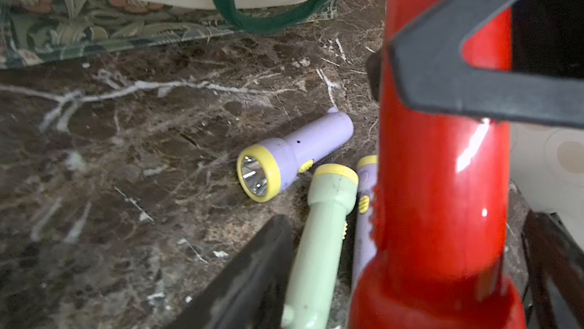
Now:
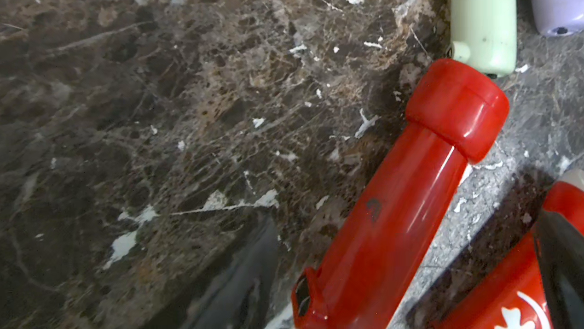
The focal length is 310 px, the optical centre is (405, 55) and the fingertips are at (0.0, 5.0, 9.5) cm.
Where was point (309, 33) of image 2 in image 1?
[171, 281]
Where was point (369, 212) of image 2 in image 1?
out of view
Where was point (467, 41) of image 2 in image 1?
[293, 306]
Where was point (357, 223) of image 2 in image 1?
out of view
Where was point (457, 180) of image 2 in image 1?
out of view
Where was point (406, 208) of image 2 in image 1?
out of view
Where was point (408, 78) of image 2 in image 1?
out of view
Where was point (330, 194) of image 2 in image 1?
out of view
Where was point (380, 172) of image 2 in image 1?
out of view
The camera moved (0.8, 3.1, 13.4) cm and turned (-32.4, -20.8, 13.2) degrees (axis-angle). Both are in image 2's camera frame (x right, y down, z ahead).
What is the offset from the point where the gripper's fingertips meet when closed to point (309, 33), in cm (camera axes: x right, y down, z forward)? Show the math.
Match in image 1: (171, 281)
Lens distortion: small, but non-square pixels can throw off triangulation
Depth ≈ 17.1 cm
Right of the camera = (x − centre x) × depth ÷ focal length = (309 − 405) × 17.1 ÷ 310 = -5.3 cm
Down from the camera = (y − centre y) × depth ÷ focal length = (33 − 55) × 17.1 ÷ 310 = -1.2 cm
From the fingertips = (right, down, depth) − fingertips = (-5.3, -1.2, 17.1) − (0.0, 5.0, 9.5) = (-5.3, -6.2, 7.6) cm
Would closing now pinch that exact spot? no
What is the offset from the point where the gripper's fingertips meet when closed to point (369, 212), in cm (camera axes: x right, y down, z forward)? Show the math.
Match in image 1: out of view, so can't triangulate
Depth ≈ 13.0 cm
Right of the camera ≈ -1.5 cm
Down from the camera ≈ 6.2 cm
From the fingertips = (right, down, depth) − fingertips = (-1.5, 6.2, 13.0) − (0.0, 5.0, 9.5) = (-1.5, 1.2, 3.5) cm
Would closing now pinch that exact spot? no
